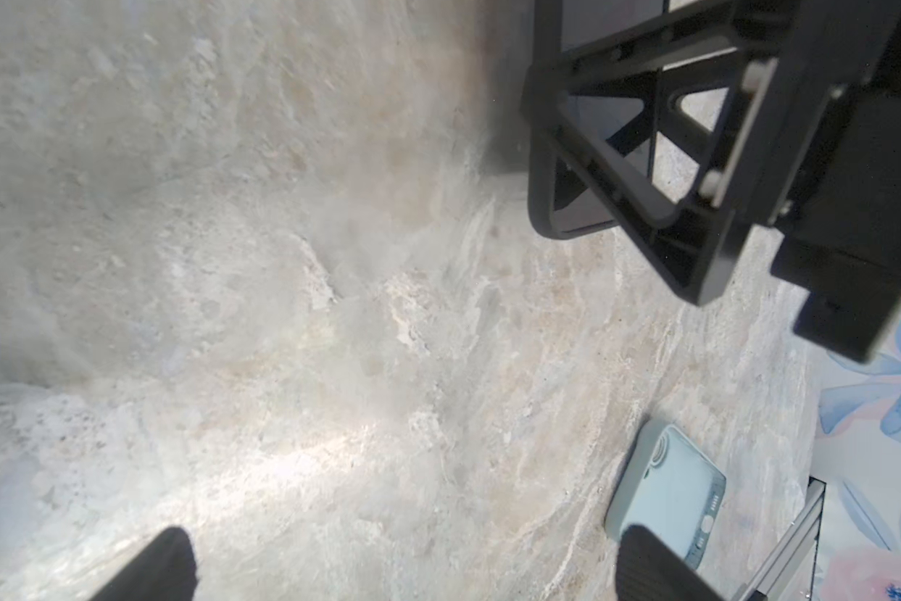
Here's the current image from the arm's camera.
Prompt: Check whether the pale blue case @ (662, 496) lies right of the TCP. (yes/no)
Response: yes

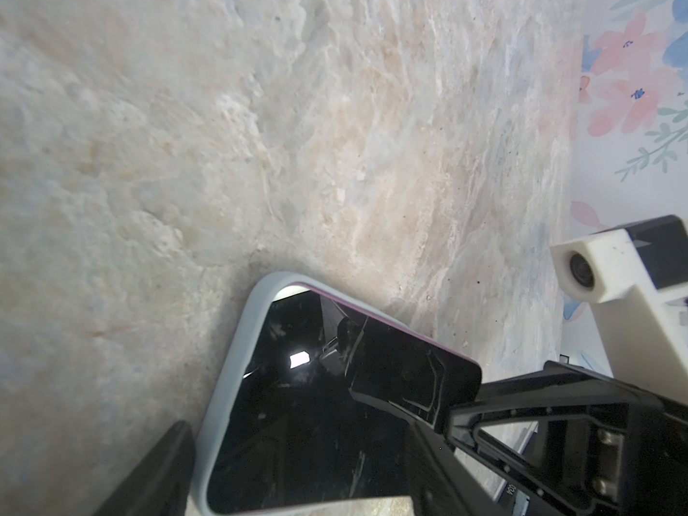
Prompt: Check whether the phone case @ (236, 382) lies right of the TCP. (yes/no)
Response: no

